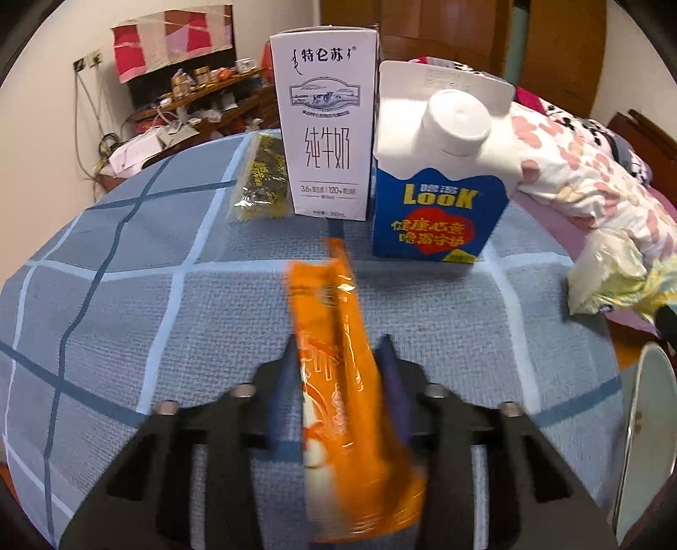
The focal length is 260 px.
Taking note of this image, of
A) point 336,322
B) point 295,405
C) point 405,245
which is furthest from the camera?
point 405,245

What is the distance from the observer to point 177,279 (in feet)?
0.51

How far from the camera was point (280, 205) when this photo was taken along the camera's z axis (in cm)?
18.9

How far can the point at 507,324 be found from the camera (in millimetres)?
126

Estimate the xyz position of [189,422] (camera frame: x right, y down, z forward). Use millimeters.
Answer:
(-46, 45, 62)

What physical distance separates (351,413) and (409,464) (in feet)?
0.12

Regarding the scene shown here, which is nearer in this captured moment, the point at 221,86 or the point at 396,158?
the point at 396,158

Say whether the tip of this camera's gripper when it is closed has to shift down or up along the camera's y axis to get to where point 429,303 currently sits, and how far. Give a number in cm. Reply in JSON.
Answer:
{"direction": "up", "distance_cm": 2.1}

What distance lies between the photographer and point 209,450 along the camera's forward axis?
2.02 inches

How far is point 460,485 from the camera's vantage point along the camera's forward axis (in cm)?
4.1

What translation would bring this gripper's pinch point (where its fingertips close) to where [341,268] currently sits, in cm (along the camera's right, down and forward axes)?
(0.2, -4.1, 2.4)

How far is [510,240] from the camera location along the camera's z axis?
162 mm

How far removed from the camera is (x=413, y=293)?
0.14 metres

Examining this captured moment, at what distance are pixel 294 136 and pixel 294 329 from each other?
0.359 ft

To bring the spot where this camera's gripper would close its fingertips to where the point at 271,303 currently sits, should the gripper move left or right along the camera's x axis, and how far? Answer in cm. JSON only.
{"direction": "left", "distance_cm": 3.7}

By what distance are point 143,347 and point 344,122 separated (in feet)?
0.58

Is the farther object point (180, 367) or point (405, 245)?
point (405, 245)

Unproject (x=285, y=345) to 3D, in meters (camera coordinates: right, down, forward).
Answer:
(-0.025, 0.031, 0.116)

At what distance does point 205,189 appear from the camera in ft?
0.71

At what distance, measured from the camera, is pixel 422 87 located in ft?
0.30

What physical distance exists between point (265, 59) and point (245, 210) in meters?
1.91

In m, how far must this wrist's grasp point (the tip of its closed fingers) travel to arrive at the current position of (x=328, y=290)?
0.03

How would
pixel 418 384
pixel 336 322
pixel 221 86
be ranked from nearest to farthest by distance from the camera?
pixel 418 384
pixel 336 322
pixel 221 86

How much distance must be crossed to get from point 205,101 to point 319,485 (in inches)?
62.24

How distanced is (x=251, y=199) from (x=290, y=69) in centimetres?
10.9

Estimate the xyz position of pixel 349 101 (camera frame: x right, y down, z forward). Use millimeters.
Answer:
(6, -92, 113)

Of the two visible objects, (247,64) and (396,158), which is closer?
(396,158)
